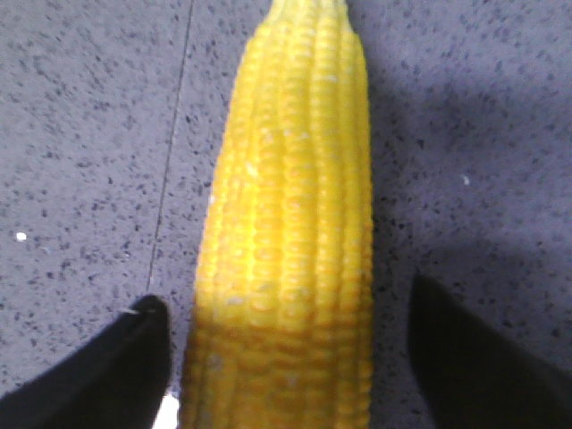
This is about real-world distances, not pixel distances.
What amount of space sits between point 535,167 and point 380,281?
0.220ft

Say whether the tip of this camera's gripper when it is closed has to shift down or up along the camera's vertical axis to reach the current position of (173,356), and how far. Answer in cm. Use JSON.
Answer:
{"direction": "down", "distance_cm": 2.0}

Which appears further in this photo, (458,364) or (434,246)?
(434,246)

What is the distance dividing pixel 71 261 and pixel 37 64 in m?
0.081

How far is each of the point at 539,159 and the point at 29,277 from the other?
0.608ft

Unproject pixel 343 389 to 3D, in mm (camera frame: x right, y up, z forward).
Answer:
(14, -44, 106)

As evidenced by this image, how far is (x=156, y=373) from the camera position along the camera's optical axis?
0.342 ft

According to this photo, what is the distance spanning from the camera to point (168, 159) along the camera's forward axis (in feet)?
0.541

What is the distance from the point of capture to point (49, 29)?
0.589 feet

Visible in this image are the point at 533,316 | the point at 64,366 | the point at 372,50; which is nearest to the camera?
the point at 64,366

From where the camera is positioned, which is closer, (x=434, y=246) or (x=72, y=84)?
(x=434, y=246)

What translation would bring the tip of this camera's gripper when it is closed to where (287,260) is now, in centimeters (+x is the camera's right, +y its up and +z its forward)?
(-0.2, 1.8, -0.9)

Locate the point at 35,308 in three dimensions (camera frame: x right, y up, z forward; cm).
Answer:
(-8.8, -3.7, 15.8)

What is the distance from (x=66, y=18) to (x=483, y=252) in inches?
7.20

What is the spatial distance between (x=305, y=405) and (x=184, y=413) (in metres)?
0.031

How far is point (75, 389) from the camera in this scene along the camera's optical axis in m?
0.073

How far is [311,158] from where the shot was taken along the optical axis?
117 mm

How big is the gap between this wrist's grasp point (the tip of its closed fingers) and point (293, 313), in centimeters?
1.4

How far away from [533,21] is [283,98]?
108mm

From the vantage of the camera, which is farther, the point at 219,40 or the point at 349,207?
the point at 219,40

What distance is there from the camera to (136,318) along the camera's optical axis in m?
0.098

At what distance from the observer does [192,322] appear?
0.117 meters

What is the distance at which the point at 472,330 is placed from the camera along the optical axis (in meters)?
0.089

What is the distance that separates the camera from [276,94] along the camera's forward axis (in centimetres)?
12.3

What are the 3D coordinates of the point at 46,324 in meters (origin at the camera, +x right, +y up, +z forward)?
(-0.084, -0.043, 0.157)

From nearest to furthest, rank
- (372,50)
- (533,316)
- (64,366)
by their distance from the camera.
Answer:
(64,366) → (533,316) → (372,50)

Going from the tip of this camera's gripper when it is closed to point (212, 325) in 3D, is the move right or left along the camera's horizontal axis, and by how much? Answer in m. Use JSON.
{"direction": "left", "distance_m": 0.020}
